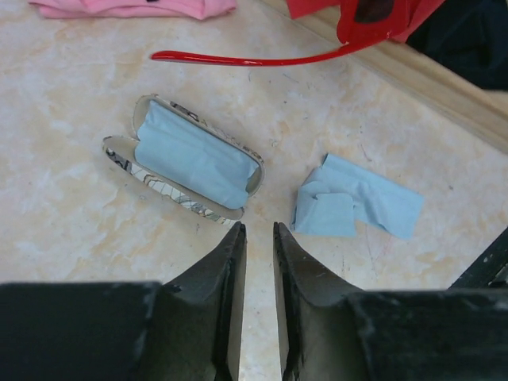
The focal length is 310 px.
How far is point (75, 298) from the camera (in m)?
0.033
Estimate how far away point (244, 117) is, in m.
0.389
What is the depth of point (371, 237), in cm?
37.0
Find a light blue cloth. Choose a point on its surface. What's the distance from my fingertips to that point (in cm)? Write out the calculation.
Where the fingertips would meet: pixel (260, 231), depth ≈ 14.9 cm
Light blue cloth: pixel (173, 148), depth ≈ 34.7 cm
Forward = object depth − fingertip depth = 34.7 − 14.9 = 19.8 cm
Right of the fingertips ≈ -9.6 cm
Down from the fingertips ≈ -6.6 cm
Distance = √(forward² + right² + down²) = √(19.8² + (-9.6)² + (-6.6)²) = 23.0 cm
